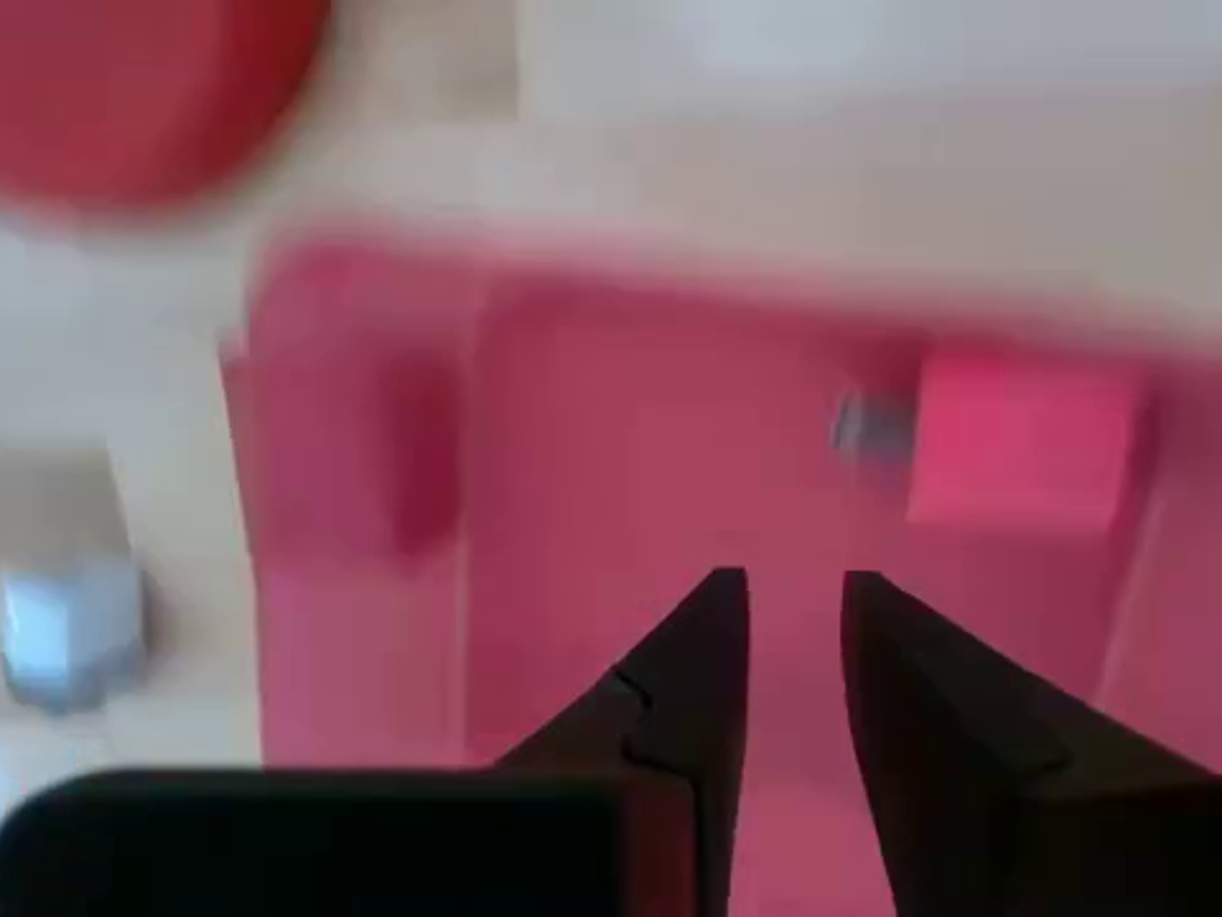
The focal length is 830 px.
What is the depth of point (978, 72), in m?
0.172
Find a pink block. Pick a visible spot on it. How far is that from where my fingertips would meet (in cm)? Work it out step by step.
Where the fingertips would meet: pixel (800, 604), depth: about 10.9 cm
Pink block: pixel (1027, 439), depth: about 15.3 cm
Forward = object depth - fingertip depth = 15.3 - 10.9 = 4.4 cm
Right of the fingertips: about 4.7 cm
Down from the fingertips: about -2.3 cm
Total distance = sqrt(forward^2 + right^2 + down^2) = sqrt(4.4^2 + 4.7^2 + (-2.3)^2) = 6.8 cm
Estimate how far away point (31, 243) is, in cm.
23.5
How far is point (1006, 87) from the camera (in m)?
0.172
